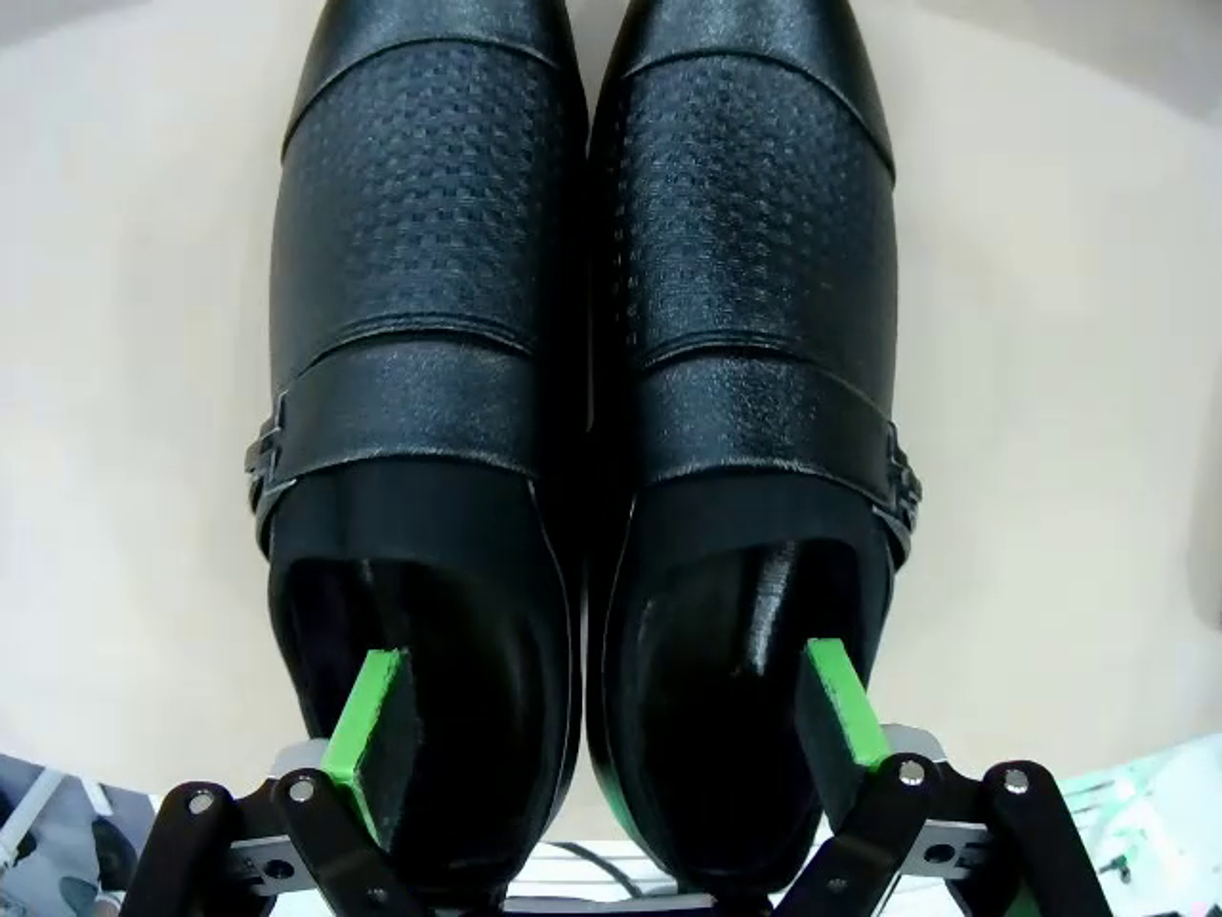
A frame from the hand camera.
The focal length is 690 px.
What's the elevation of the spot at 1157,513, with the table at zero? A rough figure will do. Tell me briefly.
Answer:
Measured up from the table, the spot at 1157,513 is at 0 inches.
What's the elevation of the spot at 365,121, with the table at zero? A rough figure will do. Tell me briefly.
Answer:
Measured up from the table, the spot at 365,121 is at 2 inches.
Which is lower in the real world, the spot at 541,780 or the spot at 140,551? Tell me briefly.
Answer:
The one that's lower is the spot at 140,551.
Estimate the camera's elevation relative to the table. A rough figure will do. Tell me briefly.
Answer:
The lens's height over the table is 8 inches.
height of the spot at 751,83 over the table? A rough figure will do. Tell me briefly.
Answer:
Relative to the table, the height of the spot at 751,83 is 2 inches.
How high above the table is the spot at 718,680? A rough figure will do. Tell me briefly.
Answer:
The spot at 718,680 is 4 inches above the table.
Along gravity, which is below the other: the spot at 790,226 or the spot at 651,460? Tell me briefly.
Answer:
The one that's lower is the spot at 790,226.
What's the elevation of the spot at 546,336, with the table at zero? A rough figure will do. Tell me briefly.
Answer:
The spot at 546,336 is 3 inches above the table.
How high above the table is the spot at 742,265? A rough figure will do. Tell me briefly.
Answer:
Relative to the table, the height of the spot at 742,265 is 3 inches.
